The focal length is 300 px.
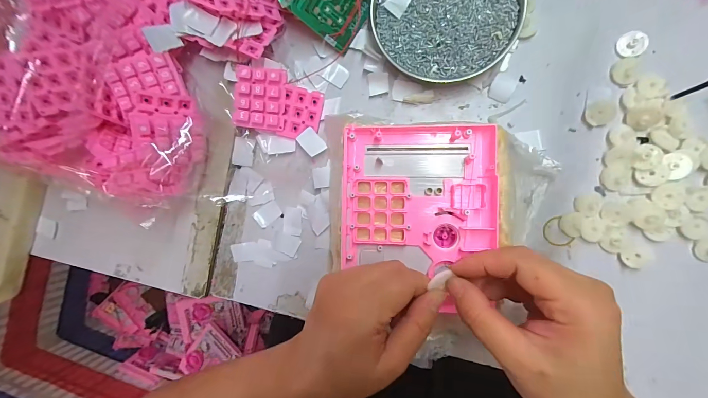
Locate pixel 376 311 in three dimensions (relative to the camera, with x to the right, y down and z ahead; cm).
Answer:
(1.4, 6.8, 18.4)

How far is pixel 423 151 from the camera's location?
27.9cm

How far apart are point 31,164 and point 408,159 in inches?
13.27

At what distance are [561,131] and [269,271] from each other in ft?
1.06

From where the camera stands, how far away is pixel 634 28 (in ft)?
0.93

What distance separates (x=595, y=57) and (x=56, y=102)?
50.1 centimetres

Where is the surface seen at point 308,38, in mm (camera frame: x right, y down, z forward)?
(-47, -168, 317)

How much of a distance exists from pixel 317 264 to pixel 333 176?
0.10m

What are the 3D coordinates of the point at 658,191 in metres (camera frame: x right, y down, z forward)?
(0.274, -0.007, 0.272)

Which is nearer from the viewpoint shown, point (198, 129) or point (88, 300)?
point (198, 129)

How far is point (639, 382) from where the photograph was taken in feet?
0.92

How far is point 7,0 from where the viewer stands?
9.80 inches

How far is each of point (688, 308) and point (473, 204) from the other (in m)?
0.22

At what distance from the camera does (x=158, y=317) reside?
35.64 inches

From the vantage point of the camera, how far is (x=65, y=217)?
1.169 ft

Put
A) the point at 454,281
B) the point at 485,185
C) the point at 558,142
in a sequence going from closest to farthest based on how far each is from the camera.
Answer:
the point at 454,281, the point at 485,185, the point at 558,142

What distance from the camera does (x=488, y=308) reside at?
18.7cm

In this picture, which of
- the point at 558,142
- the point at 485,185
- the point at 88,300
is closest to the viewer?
the point at 485,185

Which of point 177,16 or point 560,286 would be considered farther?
point 177,16

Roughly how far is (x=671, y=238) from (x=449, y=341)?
221 mm

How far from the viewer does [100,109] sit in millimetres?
273

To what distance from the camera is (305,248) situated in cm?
31.8

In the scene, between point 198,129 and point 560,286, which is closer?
point 560,286
